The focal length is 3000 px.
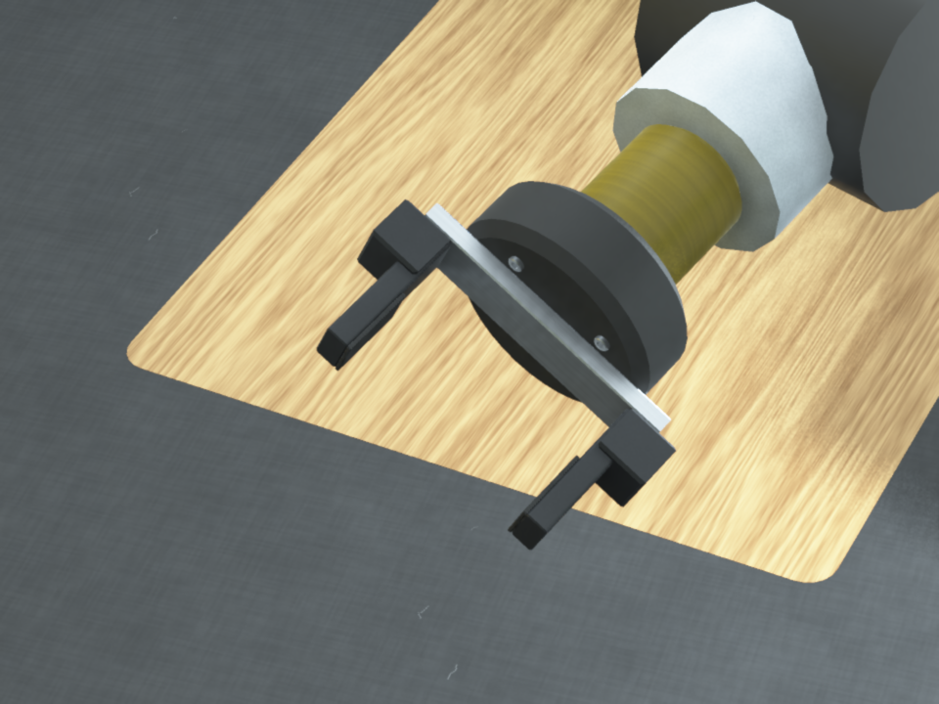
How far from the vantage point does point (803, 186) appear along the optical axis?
0.907 metres

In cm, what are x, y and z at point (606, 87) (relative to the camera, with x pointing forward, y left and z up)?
(161.2, -7.4, 14.2)

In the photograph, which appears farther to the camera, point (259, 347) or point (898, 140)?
point (259, 347)

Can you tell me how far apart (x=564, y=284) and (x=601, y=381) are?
0.033 metres

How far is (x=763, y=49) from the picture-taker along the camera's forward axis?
90.4 cm

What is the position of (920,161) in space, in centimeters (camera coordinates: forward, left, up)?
(93.4, -14.0, 5.9)

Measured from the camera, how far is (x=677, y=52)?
3.003 feet

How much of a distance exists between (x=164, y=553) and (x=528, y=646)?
174mm

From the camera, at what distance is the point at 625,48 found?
1.639 metres

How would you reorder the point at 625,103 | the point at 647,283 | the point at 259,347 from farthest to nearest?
the point at 259,347 → the point at 625,103 → the point at 647,283

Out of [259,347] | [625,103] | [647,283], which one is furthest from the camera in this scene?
[259,347]

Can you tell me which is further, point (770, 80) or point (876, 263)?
point (876, 263)

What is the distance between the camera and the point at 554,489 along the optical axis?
85.9 centimetres

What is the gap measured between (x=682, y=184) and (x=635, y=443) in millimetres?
82

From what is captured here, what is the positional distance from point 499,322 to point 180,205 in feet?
2.212

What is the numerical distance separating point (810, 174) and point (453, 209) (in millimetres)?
636

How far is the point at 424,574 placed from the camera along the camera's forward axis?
4.379 feet

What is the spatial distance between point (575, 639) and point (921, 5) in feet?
1.564

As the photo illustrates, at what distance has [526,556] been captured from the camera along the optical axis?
1341 mm

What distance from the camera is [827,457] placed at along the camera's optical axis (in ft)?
4.542

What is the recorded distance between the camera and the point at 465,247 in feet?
2.880

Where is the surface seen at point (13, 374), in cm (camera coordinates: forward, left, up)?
(144.7, 22.0, -1.1)
